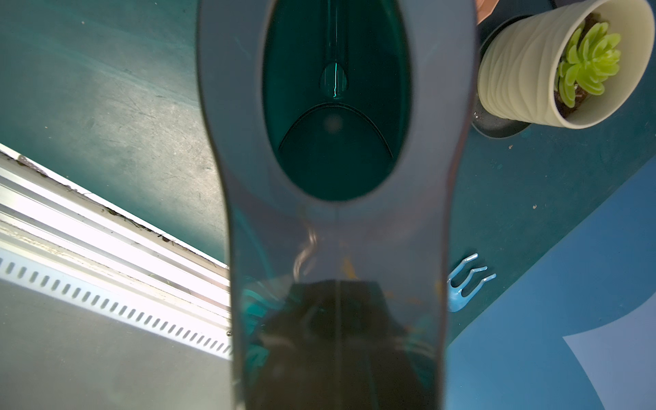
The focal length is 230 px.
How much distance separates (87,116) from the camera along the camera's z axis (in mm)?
231

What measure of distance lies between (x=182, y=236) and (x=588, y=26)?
479 mm

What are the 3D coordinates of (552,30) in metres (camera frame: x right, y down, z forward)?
(0.204, -0.139, 0.208)

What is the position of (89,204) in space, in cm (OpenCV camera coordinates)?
(-27.2, 1.1, 26.2)

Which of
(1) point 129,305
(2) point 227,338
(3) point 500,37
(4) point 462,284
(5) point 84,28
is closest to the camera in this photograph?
(5) point 84,28

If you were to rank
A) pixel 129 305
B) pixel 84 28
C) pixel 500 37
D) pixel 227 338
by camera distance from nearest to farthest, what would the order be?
pixel 84 28
pixel 500 37
pixel 129 305
pixel 227 338

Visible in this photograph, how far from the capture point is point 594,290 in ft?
1.246

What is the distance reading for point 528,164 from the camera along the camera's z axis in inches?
14.30

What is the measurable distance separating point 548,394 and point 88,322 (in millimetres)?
725

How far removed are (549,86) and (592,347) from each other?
1.367 feet

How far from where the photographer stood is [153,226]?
0.283 metres

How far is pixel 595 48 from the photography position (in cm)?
20.8

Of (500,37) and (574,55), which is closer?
(574,55)

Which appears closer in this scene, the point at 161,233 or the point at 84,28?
the point at 84,28

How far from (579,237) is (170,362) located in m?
0.738

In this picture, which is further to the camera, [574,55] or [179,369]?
[179,369]

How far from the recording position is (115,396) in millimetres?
369

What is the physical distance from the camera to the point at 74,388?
1.143ft

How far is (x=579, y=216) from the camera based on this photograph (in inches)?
16.82

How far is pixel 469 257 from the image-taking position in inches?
15.84

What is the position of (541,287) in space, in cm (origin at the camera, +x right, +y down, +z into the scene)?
(40.9, 16.5, 44.1)

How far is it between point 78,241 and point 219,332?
21.7 cm

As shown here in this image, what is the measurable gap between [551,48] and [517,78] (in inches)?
1.32
